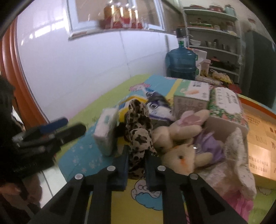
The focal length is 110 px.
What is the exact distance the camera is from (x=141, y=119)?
0.13 m

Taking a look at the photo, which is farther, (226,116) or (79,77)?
(79,77)

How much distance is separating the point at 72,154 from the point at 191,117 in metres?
0.24

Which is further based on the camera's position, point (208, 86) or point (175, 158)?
point (208, 86)

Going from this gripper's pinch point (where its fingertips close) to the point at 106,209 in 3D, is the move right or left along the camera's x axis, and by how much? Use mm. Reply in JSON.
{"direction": "left", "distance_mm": 18}

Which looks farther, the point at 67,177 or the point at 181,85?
the point at 181,85

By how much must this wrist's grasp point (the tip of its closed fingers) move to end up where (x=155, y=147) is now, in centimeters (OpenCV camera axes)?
(2.8, 0.6, 3.0)

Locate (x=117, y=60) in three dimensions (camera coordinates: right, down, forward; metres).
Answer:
(-0.092, -0.279, 0.431)

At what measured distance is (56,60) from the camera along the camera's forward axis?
0.23m

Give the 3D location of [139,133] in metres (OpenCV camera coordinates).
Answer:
(0.003, 0.014, 0.112)

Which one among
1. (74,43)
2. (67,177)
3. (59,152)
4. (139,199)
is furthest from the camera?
(74,43)

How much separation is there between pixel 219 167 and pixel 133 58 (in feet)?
1.94

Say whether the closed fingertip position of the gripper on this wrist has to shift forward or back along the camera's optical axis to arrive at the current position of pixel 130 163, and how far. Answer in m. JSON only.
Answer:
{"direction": "back", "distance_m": 0.024}

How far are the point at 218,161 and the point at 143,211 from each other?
0.12 metres

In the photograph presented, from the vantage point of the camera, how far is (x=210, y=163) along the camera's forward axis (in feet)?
0.35

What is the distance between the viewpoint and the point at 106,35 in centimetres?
33.5

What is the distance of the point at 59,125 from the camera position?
15.8cm

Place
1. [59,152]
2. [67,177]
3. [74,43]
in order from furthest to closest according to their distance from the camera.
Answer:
[74,43]
[59,152]
[67,177]

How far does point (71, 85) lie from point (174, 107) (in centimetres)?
33.2

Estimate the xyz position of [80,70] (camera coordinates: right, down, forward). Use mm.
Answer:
(-204, -181, 312)

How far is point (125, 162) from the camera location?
89mm

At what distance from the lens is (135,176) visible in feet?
0.37

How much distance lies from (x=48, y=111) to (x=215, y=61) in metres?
2.12

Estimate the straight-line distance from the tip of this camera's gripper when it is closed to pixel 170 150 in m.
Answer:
0.05

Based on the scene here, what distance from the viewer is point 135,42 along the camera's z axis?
47.7 centimetres

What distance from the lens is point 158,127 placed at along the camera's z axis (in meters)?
0.16

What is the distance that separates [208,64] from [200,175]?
1429 mm
